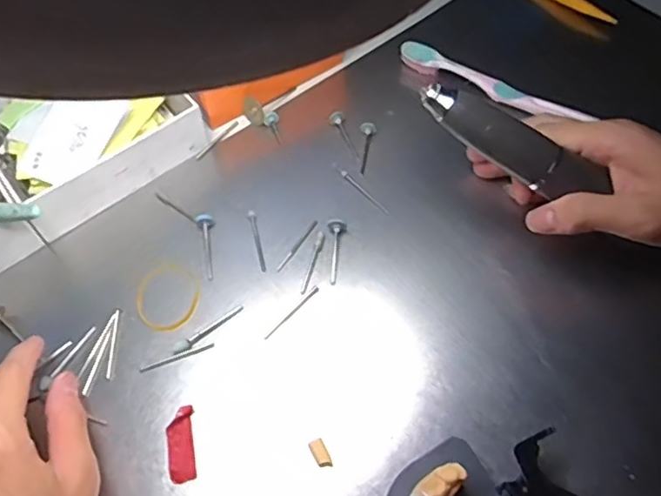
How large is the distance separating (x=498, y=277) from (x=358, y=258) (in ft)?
0.269

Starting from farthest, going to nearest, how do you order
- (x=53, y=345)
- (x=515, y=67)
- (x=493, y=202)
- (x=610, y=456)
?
(x=515, y=67)
(x=493, y=202)
(x=53, y=345)
(x=610, y=456)

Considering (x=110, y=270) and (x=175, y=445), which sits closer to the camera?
(x=175, y=445)

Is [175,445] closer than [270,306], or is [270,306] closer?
[175,445]

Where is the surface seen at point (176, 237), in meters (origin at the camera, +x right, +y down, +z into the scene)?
(-0.098, -0.007, 0.383)

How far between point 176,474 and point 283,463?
5.6 cm

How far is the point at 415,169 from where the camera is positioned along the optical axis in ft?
1.332

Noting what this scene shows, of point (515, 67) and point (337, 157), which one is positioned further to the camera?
point (515, 67)

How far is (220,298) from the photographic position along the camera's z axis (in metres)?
0.362

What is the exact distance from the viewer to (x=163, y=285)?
36.7cm

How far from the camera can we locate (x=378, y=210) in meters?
0.390

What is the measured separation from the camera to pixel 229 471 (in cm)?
30.9

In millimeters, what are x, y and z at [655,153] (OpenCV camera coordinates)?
(161, -47, 311)

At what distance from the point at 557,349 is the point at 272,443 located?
6.32 inches

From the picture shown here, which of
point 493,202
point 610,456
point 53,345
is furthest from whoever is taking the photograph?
point 493,202

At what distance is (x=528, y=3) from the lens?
506 millimetres

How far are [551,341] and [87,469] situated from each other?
0.246 meters

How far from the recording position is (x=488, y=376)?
33.0cm

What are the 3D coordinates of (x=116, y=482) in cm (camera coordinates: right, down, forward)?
(-11.1, 12.1, 30.8)

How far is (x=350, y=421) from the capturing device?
0.319 meters

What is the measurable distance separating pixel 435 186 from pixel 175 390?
0.677ft

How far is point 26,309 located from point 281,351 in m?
0.161

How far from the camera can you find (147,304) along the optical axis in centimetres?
36.1
